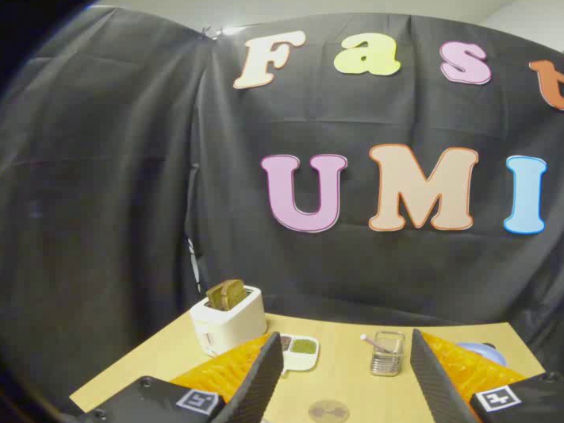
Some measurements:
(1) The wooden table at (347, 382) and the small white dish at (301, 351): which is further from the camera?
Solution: The small white dish
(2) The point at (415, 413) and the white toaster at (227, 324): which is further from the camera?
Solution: The white toaster at (227, 324)
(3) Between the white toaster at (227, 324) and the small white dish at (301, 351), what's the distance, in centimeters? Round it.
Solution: About 21 cm
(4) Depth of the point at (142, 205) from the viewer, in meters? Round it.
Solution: About 0.90 m
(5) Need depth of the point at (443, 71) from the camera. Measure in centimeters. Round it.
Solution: About 63 cm
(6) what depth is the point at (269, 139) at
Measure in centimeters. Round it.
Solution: About 89 cm
